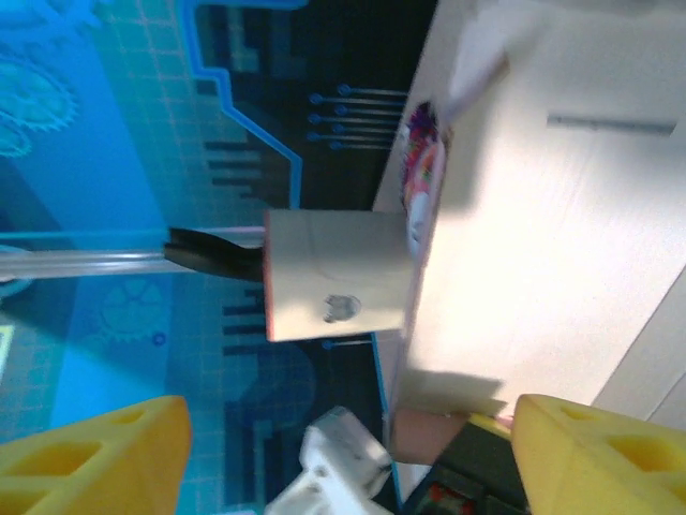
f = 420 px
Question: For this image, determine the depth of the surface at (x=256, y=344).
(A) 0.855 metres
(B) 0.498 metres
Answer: A

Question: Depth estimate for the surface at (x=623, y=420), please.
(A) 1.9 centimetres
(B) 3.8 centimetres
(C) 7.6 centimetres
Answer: C

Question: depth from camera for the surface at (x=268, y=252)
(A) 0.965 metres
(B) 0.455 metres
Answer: B

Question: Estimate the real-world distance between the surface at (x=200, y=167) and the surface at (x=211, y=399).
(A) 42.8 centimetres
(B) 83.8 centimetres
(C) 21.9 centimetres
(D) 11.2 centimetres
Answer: A

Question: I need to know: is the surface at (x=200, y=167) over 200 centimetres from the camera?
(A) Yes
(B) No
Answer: B

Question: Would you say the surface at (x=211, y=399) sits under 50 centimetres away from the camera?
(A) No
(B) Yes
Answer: A

